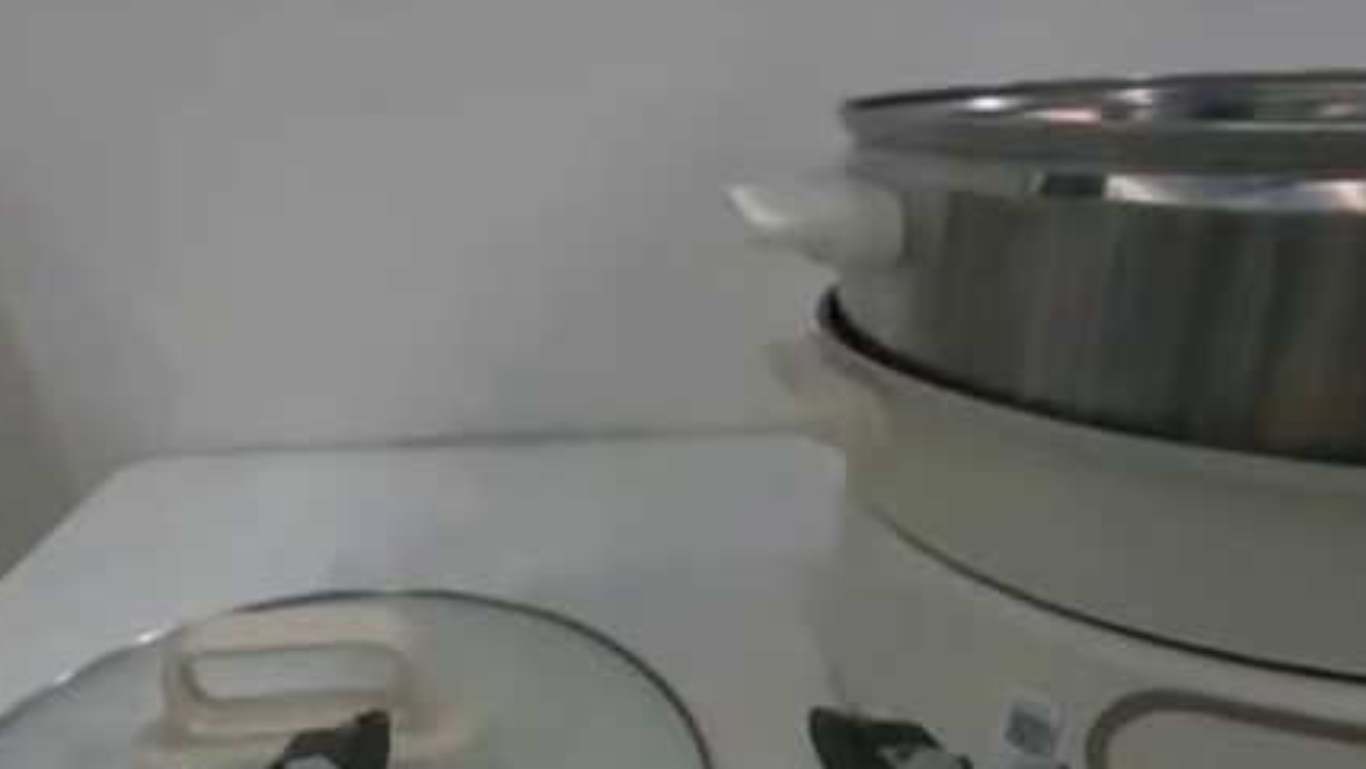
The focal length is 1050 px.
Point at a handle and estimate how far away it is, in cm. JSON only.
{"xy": [834, 218], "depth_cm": 31.2}
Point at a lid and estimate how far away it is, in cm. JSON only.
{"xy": [544, 732], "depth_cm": 39.9}
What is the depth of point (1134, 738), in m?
0.283
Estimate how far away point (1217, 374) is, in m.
0.240
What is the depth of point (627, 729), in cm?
39.8
